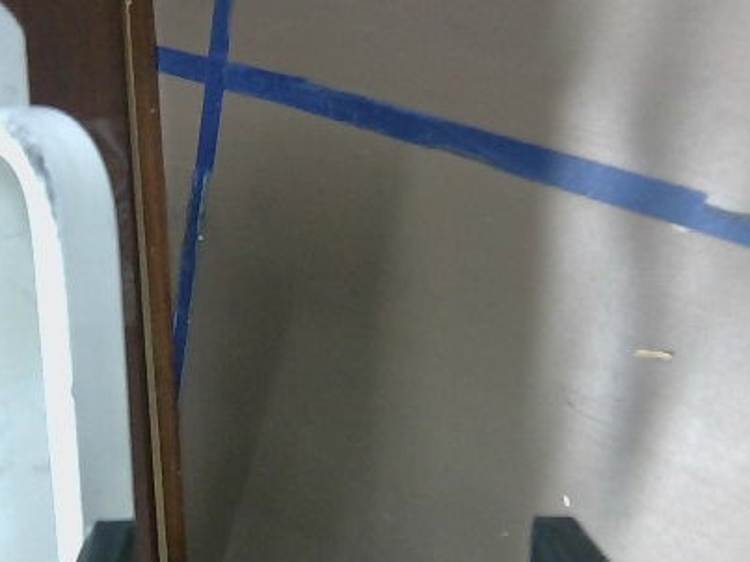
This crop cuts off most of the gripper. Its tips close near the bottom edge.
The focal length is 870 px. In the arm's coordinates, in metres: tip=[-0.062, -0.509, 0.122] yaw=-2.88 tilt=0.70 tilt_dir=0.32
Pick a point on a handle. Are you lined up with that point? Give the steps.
Handle: pixel (4, 382)
Going straight down, the gripper lands at: (596, 391)
Gap right in the image: about -0.054 m
Gap up in the image: about 0.029 m
Image right, in the arm's axes = (cos(yaw), sin(yaw)) = (cos(-2.88), sin(-2.88)) = (-0.966, -0.259)
Image up, in the arm's axes = (-sin(yaw), cos(yaw)) = (0.259, -0.966)
Move = gap right * image right + gap up * image up = -0.054 * (-0.966, -0.259) + 0.029 * (0.259, -0.966) = (0.060, -0.014) m
Target = tip + move = (-0.062, -0.509) + (0.060, -0.014) = (-0.002, -0.523) m
Length of the move = sqrt(0.060^2 + (-0.014)^2) = 0.062 m
Lined up (within 0.02 m)? 0.062 >= 0.02, so no
